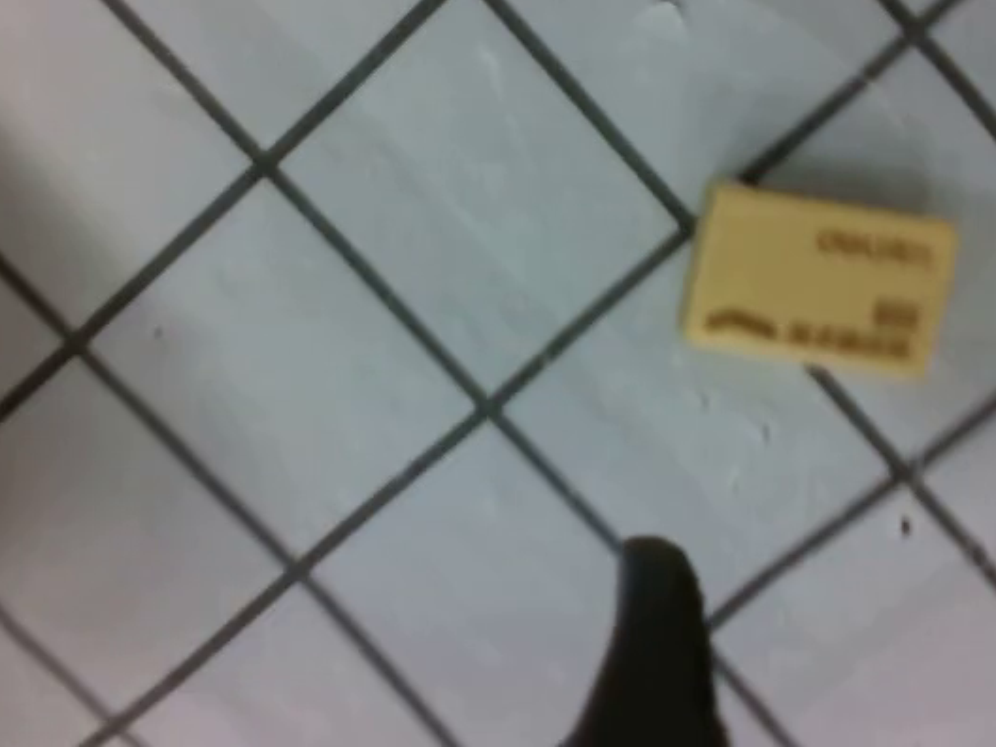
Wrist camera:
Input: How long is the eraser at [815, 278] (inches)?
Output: It's 1.5in long.
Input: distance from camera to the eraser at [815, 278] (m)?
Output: It's 0.174m away.
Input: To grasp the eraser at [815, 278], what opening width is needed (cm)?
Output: 2.5cm or so.
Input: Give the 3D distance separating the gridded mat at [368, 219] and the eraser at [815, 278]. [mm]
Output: roughly 69mm
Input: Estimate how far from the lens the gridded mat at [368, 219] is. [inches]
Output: Approximately 7.0in.
